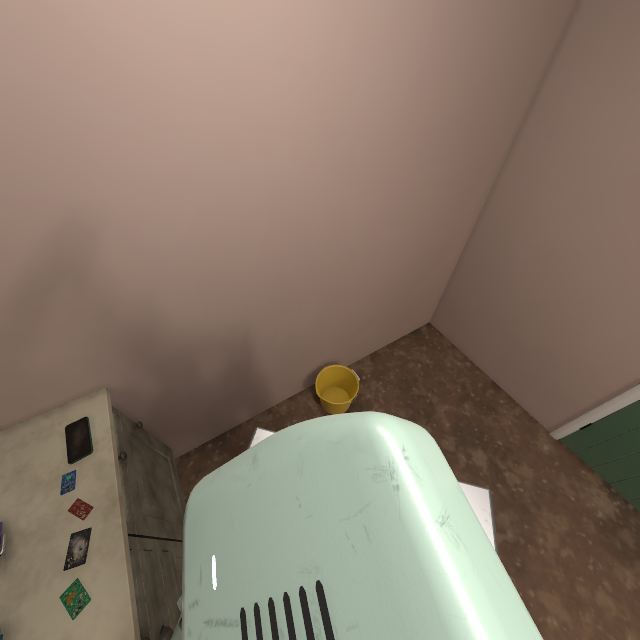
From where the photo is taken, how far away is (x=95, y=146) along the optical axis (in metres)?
0.637

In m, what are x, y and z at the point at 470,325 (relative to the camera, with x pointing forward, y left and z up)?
(2.096, -1.116, -0.041)

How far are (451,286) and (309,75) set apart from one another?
68.09 inches

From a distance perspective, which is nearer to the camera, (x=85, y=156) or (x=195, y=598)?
(x=195, y=598)

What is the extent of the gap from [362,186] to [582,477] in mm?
2123

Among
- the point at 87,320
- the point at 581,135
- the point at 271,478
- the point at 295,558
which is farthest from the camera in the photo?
the point at 581,135

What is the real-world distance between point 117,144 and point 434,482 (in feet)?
2.900

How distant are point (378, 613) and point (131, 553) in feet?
3.910

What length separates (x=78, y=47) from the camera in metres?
0.535

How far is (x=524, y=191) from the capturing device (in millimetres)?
1446

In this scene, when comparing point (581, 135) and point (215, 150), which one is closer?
point (215, 150)

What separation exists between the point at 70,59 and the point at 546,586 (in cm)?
255.7

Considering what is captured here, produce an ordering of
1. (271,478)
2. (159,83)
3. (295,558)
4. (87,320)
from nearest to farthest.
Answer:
1. (295,558)
2. (271,478)
3. (159,83)
4. (87,320)

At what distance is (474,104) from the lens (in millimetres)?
1120

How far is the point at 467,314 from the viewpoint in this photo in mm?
2079

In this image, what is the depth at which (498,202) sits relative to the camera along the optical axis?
1.578 meters

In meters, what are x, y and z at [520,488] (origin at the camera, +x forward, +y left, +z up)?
(1.663, -1.179, -0.991)

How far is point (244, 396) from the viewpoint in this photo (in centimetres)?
169.8

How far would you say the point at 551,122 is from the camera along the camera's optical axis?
125.0 cm

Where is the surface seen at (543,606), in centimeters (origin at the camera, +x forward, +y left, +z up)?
(134.8, -106.6, -136.6)

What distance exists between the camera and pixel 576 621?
131.6 cm

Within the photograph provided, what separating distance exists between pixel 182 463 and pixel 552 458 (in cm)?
230.5
